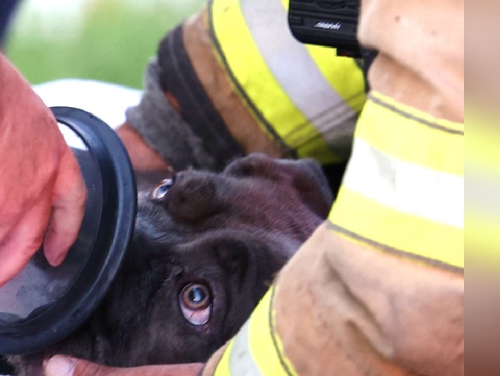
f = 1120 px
Range to the yellow reflective stripe located at 404,185? No need to be exact.
=> about 51 centimetres
How far is the silver reflective stripe located at 405,186 from me, looking through this camera? No need to be exact.
=> about 51 centimetres
From this vantage point, how far off is the spot at pixel 372,238? No need to be exact.
=> about 52 centimetres
What's the camera's distance to the spot at pixel 387,237? No need to be exact.
=> about 52 centimetres
